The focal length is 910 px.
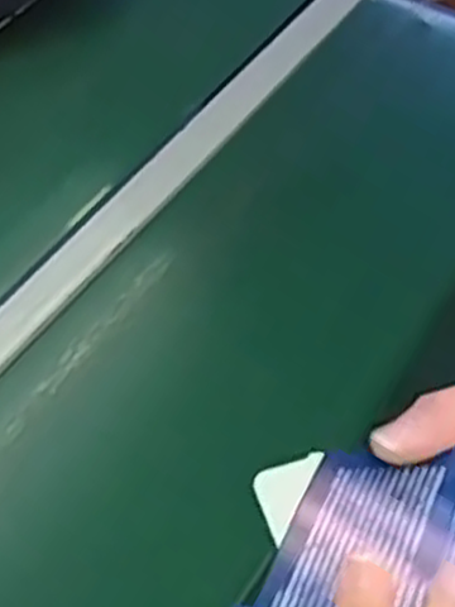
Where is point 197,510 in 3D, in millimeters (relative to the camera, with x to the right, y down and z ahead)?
(-20, 144, 675)

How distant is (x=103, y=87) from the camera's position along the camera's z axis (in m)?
1.021

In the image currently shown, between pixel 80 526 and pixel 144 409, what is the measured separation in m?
0.088

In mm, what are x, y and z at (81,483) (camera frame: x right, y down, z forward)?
(-98, 120, 650)

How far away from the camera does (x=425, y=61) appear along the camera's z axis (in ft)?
2.983

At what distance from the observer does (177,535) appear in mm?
667

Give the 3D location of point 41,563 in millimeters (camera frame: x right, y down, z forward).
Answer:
(-120, 165, 628)

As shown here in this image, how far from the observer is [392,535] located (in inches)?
10.96

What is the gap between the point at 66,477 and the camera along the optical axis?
2.120ft

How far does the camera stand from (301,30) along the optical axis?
2.749 feet

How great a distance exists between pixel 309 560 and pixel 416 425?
5.3 cm

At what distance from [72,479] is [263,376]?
15.8 cm

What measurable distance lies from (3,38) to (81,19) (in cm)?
8.7

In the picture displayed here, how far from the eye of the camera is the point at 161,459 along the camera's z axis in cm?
67.0

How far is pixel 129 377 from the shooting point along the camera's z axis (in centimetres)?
67.2

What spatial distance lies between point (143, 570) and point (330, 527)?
0.388 metres

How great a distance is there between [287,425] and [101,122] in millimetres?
501

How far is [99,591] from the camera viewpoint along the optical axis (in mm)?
640
